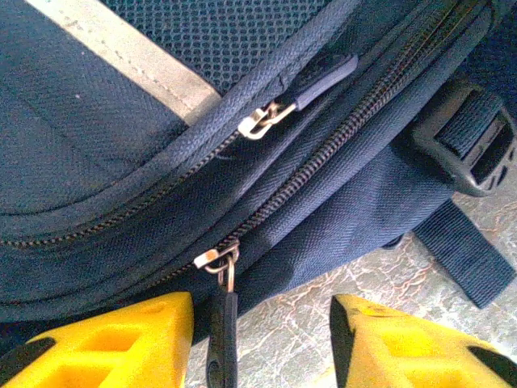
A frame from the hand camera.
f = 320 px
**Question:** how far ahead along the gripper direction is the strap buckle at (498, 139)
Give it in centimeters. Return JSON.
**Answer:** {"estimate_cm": 2.0}

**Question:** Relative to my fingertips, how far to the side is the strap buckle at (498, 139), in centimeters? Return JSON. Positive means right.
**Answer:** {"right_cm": 6.8}

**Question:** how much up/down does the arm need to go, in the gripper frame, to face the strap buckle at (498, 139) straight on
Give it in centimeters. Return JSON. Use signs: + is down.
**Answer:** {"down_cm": -4.7}

